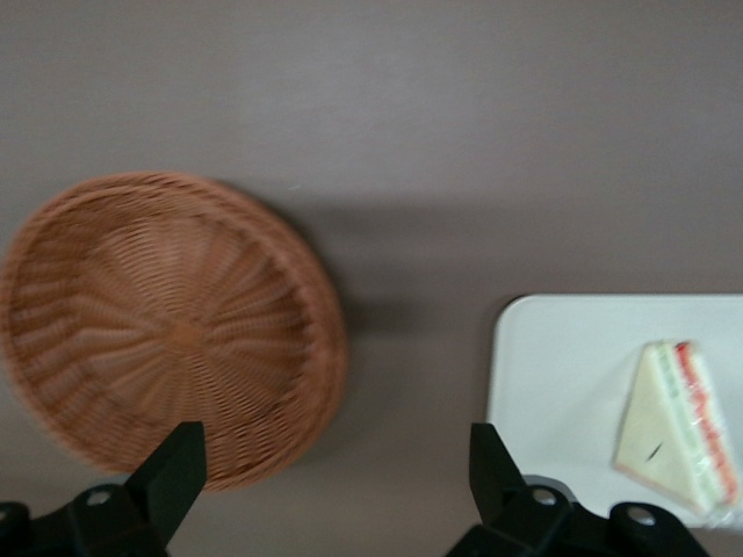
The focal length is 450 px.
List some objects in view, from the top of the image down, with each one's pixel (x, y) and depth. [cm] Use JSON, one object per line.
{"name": "brown wicker basket", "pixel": [135, 306], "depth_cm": 41.5}
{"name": "white cutting board", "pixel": [564, 364], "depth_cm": 44.2}

